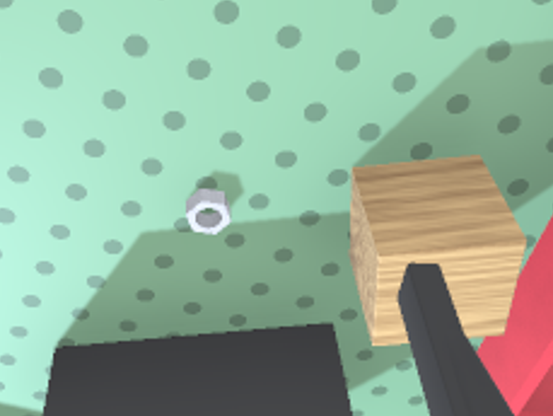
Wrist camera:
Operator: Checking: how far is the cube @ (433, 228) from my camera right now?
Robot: It's about 198 millimeters away.
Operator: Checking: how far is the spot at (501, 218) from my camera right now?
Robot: It's about 200 millimeters away.
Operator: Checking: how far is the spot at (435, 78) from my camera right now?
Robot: It's about 202 millimeters away.
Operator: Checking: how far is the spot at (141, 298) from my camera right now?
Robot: It's about 250 millimeters away.
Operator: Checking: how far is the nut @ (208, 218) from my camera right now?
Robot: It's about 225 millimeters away.
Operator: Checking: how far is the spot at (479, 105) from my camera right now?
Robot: It's about 210 millimeters away.
